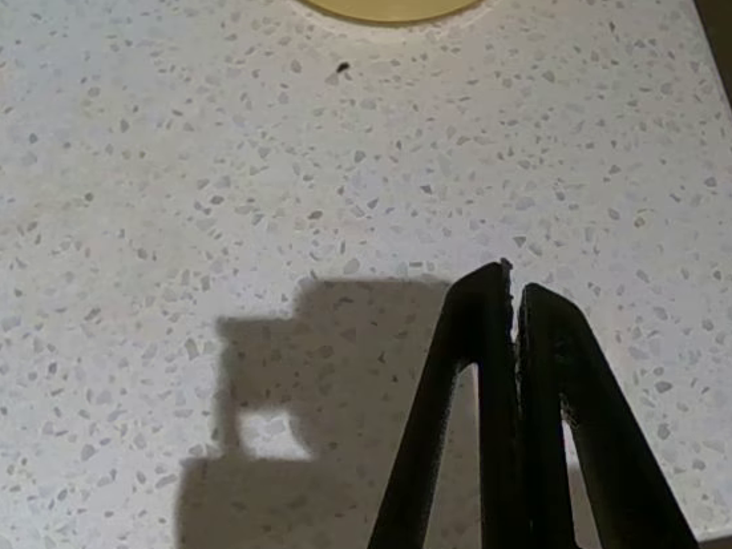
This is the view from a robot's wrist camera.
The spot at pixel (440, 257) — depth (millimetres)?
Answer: around 271 mm
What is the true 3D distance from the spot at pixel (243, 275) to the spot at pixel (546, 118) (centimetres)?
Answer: around 11.2 cm
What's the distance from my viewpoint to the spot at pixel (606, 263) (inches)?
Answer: around 10.5 in
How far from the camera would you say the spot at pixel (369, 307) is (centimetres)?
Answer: around 26.6 cm
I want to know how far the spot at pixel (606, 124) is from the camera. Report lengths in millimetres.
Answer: around 285 mm
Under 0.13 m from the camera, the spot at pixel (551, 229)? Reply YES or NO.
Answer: NO
